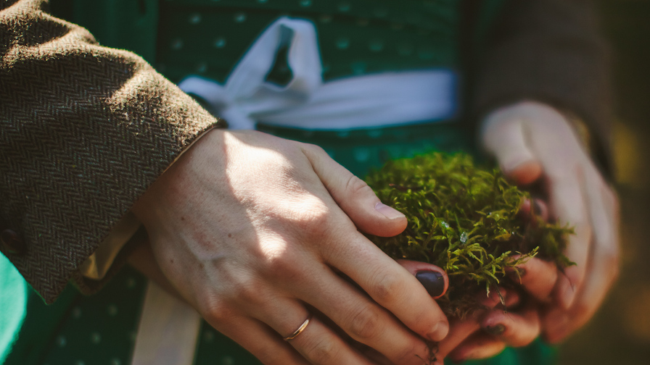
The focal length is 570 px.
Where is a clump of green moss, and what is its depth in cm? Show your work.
Pixel: (463, 224)
Endpoints: (371, 174), (563, 267)
Span in pixels = sqrt((563 - 371)^2 + (267 - 174)^2) = 213 px
Actual span: about 12.0 cm
Depth = focal length * actual span / span in pixels = 570 * 12.0 / 213 = 32.1 cm
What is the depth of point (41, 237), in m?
0.311
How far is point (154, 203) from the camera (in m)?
0.314
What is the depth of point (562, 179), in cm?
41.3
